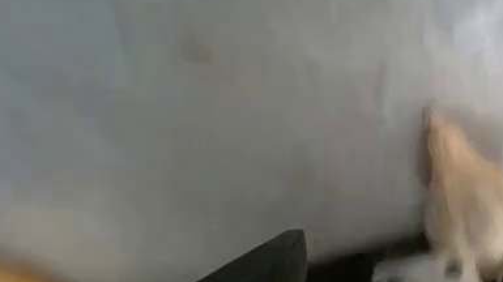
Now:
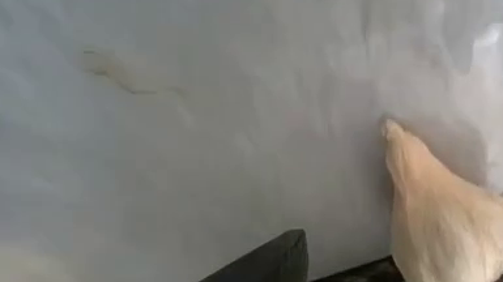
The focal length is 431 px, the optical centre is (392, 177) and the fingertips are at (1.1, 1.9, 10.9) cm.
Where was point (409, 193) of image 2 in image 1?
[447, 174]
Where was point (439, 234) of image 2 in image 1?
[473, 207]
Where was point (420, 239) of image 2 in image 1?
[456, 211]
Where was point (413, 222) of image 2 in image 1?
[451, 197]
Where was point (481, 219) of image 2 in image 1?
out of view
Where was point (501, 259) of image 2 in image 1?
out of view
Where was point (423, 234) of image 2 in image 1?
[459, 207]
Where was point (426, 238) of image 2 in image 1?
[462, 210]
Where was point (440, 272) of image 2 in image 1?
[474, 237]
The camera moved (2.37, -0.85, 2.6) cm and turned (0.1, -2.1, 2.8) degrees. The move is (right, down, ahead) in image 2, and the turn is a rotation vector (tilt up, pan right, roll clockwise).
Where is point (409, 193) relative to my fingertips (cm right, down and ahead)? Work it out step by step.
In image 1: (447, 174)
Lens distortion: small
Corrected for the turn = (447, 174) rotated by (-0.1, 2.1, -2.8) degrees = (463, 172)
Shift in x = 463 − 409 = 54 px
Pixels from centre = 463 − 392 = 71 px
Depth = (focal length × move right − pixels from centre × move ahead) ÷ shift = (431 × 2.37 − 71 × 2.6) ÷ 54 = (1021.47 − 184.6) ÷ 54 = 836.87 ÷ 54 = 15.5 cm
Right of the camera = (x − centre x) × depth ÷ focal length = (409 − 392) × 15.5 ÷ 431 = 0.6 cm
Down from the camera = (y − centre y) × depth ÷ focal length = (193 − 177) × 15.5 ÷ 431 = 0.6 cm
Offset = (right, down, depth) − fingertips = (0.6, 0.6, 15.5) − (1.1, 1.9, 10.9) = (-0.5, -1.3, 4.6) cm
Would closing now pinch that exact spot? no
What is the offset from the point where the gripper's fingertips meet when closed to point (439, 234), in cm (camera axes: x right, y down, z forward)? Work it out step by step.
In image 1: (473, 207)
Lens distortion: small
Corrected for the turn = (473, 207) rotated by (-0.1, 2.1, -2.8) degrees = (491, 204)
Shift in x = 491 − 439 = 52 px
Pixels from centre = 491 − 392 = 99 px
Depth = (focal length × move right − pixels from centre × move ahead) ÷ shift = (431 × 2.37 − 99 × 2.6) ÷ 52 = (1021.47 − 257.4) ÷ 52 = 764.07 ÷ 52 = 14.7 cm
Right of the camera = (x − centre x) × depth ÷ focal length = (439 − 392) × 14.7 ÷ 431 = 1.6 cm
Down from the camera = (y − centre y) × depth ÷ focal length = (234 − 177) × 14.7 ÷ 431 = 1.9 cm
Offset = (right, down, depth) − fingertips = (1.6, 1.9, 14.7) − (1.1, 1.9, 10.9) = (0.5, 0.0, 3.8) cm
Would closing now pinch that exact spot? no
